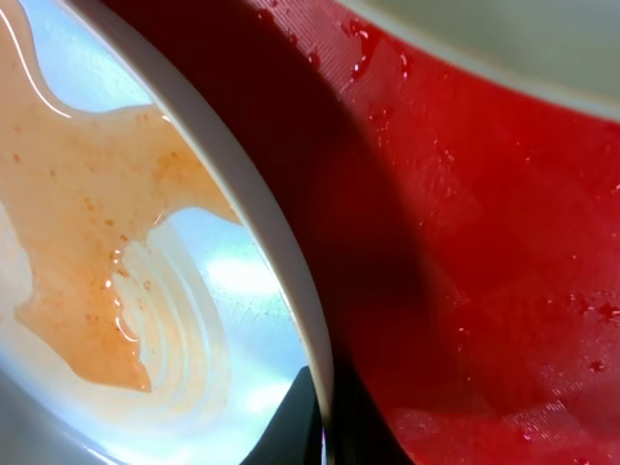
Is point [83, 123] set back farther from the camera than point [612, 337]? Return a boolean.
true
Q: distance between point [612, 337] and point [525, 141] in meters?
approximately 0.037 m
What's the front-to-back distance from point [525, 141] to point [191, 386], relative to the camera in meters?
approximately 0.054 m
Point [339, 340] vs point [619, 258]: is the first one nearer the camera? Return a boolean.
false
Estimate how far from the lens point [154, 297] is. In meters, please.
approximately 0.105 m
Measure the straight-line distance from point [619, 258] to point [154, 297]. In meters, please.
approximately 0.097 m
